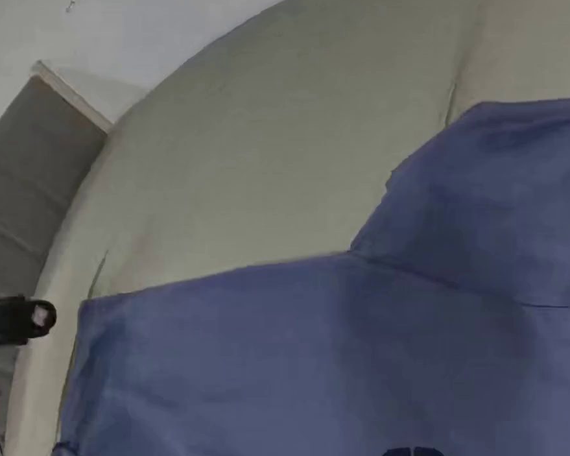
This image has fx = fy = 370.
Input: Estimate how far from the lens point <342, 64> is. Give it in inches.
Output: Looks like 15.9 in.
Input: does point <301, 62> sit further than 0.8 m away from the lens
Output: No.
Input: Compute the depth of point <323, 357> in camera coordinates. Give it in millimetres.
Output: Somewhere near 214 mm.
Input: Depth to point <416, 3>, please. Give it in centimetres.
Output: I'd estimate 40.8 cm.
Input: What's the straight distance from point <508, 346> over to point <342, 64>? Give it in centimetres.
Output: My estimate is 35.8 cm.
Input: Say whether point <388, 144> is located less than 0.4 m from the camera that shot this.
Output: Yes.
